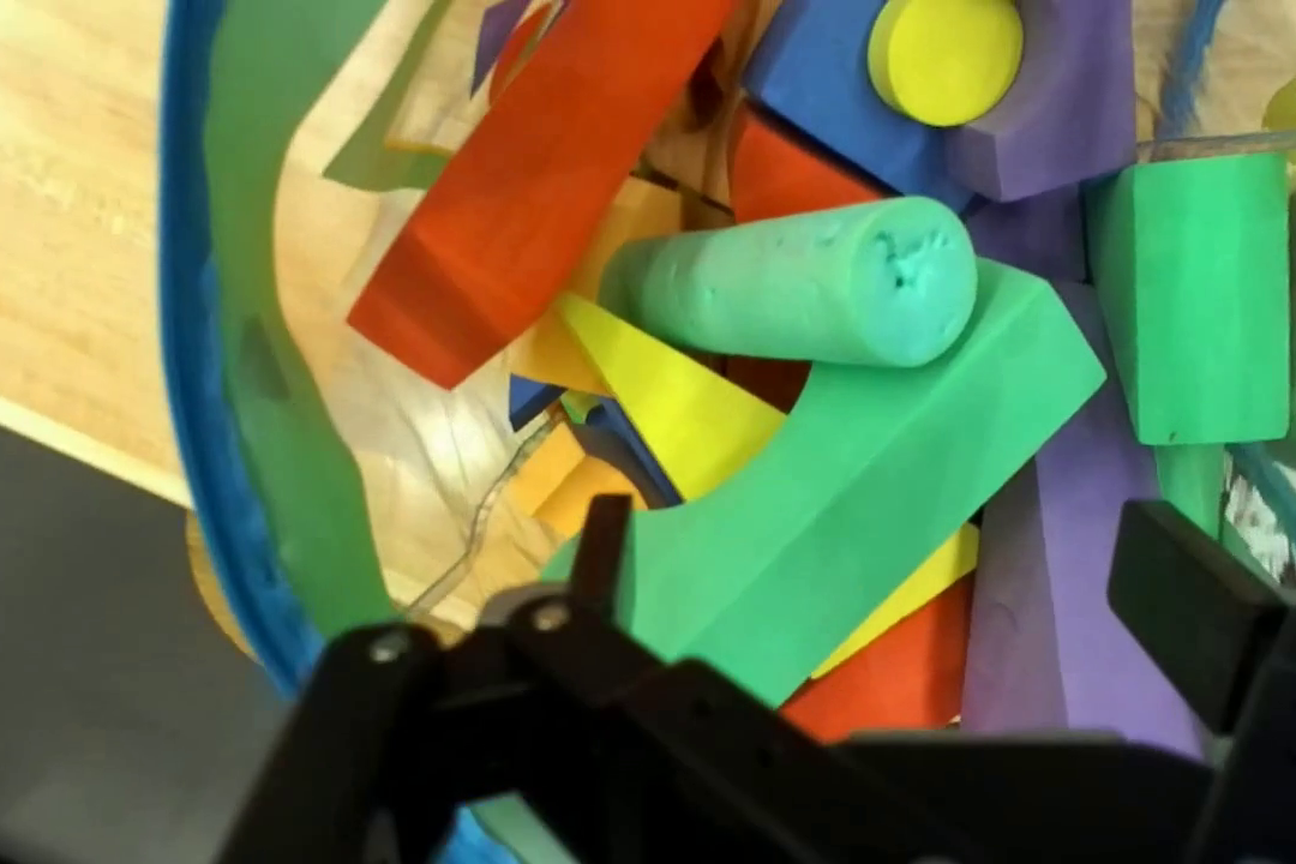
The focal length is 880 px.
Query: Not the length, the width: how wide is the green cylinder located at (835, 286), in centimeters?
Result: approx. 3.5 cm
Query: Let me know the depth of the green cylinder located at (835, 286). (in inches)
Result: approx. 7.6 in
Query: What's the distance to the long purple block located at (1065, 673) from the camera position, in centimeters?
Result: approx. 23.3 cm
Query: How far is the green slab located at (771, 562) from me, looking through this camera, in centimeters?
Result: approx. 20.8 cm
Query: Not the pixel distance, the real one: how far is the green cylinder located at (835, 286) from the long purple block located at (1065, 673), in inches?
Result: approx. 4.9 in
